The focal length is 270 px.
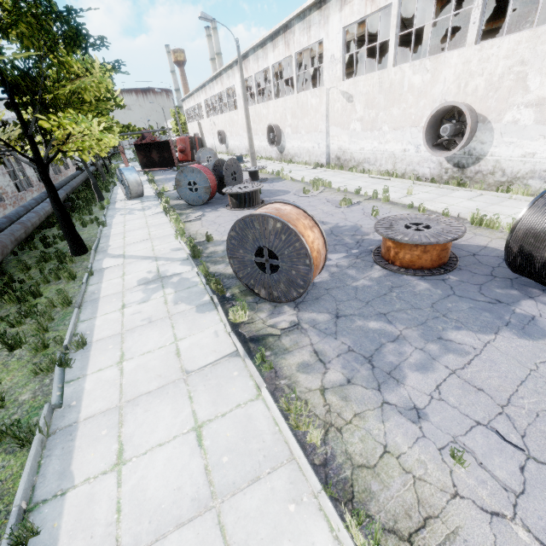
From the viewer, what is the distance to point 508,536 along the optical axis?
255 cm

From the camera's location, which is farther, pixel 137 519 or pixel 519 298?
pixel 519 298

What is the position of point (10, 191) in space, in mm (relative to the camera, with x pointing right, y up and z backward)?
(-17252, 5358, -17953)

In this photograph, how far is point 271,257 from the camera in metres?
6.43

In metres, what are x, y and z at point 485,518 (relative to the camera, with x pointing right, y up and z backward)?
(2.08, -2.40, -2.67)

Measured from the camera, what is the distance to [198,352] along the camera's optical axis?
5.06 m

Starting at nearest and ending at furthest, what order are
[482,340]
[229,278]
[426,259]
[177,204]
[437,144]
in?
[482,340] < [426,259] < [229,278] < [437,144] < [177,204]

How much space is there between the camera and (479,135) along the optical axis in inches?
454

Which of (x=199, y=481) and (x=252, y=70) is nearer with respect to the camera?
(x=199, y=481)

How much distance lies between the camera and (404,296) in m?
5.93

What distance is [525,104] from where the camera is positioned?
996cm

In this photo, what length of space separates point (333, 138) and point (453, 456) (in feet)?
67.2

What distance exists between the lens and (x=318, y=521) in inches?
110

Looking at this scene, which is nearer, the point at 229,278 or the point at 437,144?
the point at 229,278

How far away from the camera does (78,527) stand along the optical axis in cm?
296

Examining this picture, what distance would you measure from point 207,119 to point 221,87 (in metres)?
10.9

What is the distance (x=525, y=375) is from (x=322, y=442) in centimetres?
315

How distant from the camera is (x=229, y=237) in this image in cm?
596

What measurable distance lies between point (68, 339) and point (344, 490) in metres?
5.80

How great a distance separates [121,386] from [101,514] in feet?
6.04

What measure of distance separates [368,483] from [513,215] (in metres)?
10.3

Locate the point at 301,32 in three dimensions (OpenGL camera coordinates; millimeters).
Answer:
(2035, 17099, -19438)

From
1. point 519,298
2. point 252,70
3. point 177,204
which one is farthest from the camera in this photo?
point 252,70
